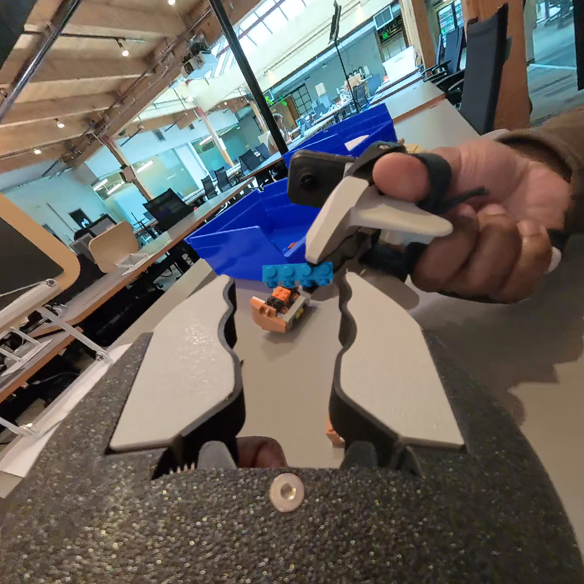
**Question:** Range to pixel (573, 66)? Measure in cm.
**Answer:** 343.1 cm

